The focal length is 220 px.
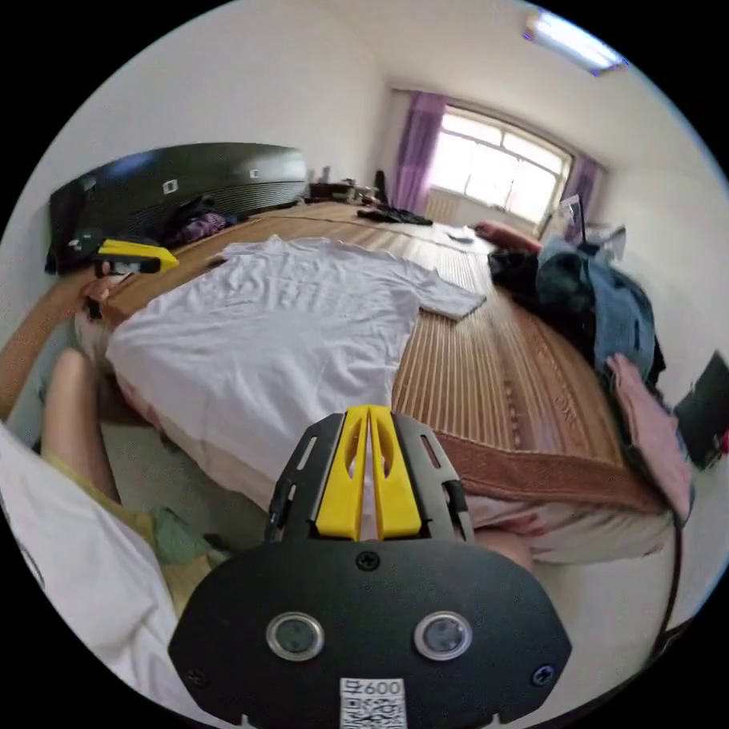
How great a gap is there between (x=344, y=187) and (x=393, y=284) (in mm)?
2640

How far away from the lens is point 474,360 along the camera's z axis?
0.48 m

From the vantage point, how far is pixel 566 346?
0.56m

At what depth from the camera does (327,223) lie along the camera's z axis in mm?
1244

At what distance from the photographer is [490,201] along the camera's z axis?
3.37 m

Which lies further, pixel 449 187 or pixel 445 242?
pixel 449 187

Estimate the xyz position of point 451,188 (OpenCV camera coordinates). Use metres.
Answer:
(1.685, -3.526, 3.521)

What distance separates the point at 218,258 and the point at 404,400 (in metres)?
0.88

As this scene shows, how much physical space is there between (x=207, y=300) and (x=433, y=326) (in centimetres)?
60.9

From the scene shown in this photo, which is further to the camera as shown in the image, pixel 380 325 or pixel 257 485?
pixel 380 325

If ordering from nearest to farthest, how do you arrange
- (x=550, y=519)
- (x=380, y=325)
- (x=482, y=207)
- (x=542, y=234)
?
1. (x=550, y=519)
2. (x=380, y=325)
3. (x=542, y=234)
4. (x=482, y=207)

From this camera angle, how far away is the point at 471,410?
0.38 metres

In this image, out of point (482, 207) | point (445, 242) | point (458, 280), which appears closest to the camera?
point (458, 280)

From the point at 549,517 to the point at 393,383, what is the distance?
0.38 metres

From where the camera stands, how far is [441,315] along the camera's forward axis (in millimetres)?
606

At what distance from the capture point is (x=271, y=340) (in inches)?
17.23

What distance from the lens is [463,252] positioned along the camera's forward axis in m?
1.18

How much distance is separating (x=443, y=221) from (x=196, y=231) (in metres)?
4.46

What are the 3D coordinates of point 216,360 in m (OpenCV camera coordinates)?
(-0.287, -0.011, 0.384)

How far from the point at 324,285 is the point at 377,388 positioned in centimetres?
36.3

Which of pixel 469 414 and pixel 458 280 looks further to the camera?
pixel 458 280

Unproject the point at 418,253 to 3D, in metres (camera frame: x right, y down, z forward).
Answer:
(0.252, -0.528, 0.984)

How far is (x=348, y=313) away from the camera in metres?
0.55
